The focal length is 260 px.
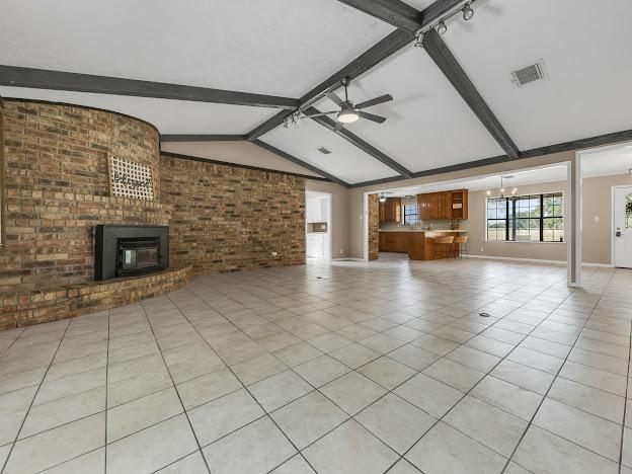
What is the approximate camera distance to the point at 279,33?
9.46 feet

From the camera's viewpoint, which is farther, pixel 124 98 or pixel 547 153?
pixel 547 153

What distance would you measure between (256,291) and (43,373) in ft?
8.51

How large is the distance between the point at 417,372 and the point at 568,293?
400 centimetres

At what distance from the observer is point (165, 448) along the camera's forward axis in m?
1.22

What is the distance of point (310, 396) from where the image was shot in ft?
5.25

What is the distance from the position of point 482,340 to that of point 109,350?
324 centimetres

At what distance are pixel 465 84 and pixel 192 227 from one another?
543 cm

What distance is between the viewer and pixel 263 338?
2.44m

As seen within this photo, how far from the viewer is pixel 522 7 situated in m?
2.63

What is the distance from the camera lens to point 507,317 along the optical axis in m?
3.02

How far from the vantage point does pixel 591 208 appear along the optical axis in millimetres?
7059

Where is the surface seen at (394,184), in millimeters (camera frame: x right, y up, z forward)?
(2227, 1480, 7516)

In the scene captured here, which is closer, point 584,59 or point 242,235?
point 584,59

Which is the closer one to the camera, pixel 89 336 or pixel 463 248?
pixel 89 336

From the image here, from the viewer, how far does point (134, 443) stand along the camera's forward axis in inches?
49.2

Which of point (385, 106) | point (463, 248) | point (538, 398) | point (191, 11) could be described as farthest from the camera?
point (463, 248)

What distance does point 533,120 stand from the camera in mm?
4297

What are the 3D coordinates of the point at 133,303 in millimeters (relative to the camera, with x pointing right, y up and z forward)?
(-2472, -897, 3582)

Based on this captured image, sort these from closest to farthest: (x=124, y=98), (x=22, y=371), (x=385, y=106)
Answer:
(x=22, y=371)
(x=124, y=98)
(x=385, y=106)

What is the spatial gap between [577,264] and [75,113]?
820 centimetres

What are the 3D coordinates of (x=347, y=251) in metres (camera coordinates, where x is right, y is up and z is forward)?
(1.08, -0.50, 8.98)

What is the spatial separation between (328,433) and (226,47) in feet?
12.1
